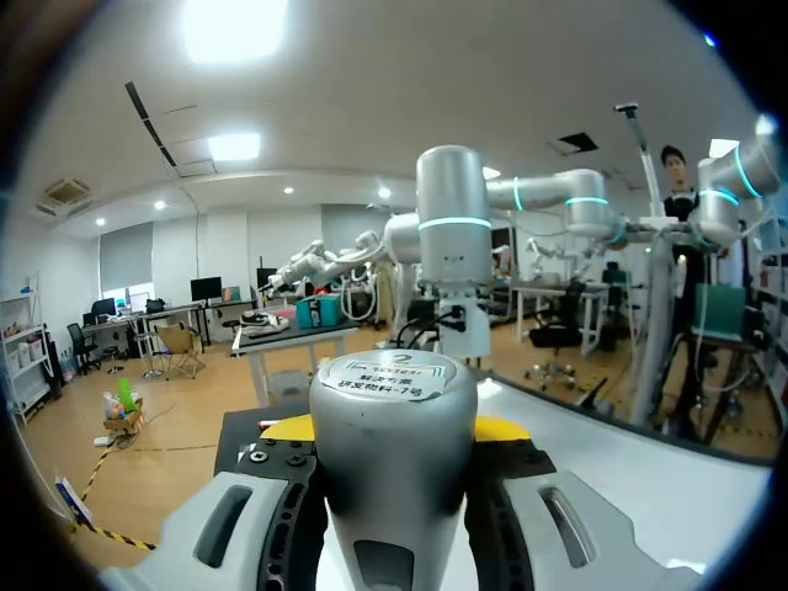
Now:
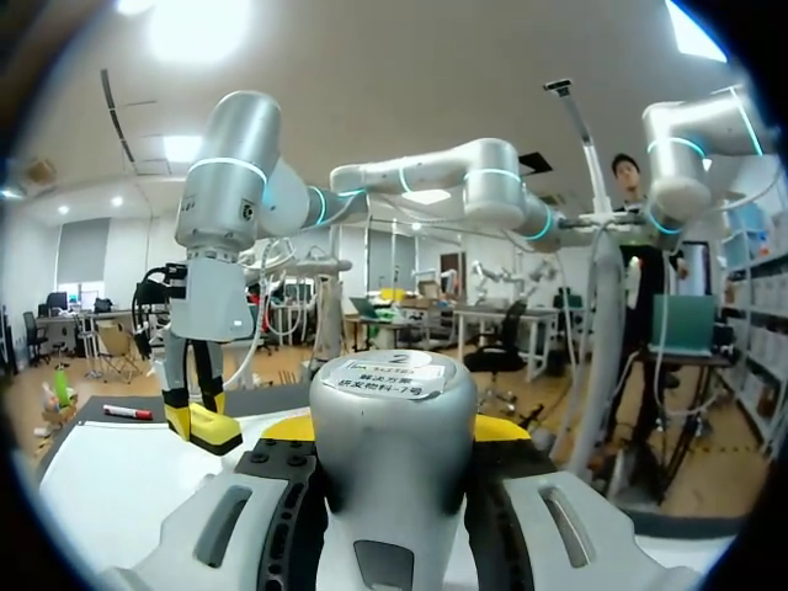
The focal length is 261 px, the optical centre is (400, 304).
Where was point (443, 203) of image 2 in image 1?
hidden
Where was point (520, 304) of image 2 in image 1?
[576, 282]
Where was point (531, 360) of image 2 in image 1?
[585, 335]
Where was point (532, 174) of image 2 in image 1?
[578, 152]
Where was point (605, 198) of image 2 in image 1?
[659, 204]
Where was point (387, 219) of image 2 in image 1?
hidden
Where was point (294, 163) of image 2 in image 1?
[346, 151]
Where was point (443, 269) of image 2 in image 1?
[495, 244]
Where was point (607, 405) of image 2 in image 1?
[658, 379]
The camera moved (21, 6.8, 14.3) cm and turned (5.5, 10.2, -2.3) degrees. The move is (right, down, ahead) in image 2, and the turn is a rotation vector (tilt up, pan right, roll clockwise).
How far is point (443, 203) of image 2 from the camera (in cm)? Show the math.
Match in image 1: hidden, so can't triangulate
Depth ≈ 433.1 cm
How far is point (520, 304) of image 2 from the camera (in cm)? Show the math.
Match in image 1: (576, 282)
Lens distortion: too large to triangulate
Depth ≈ 201.3 cm
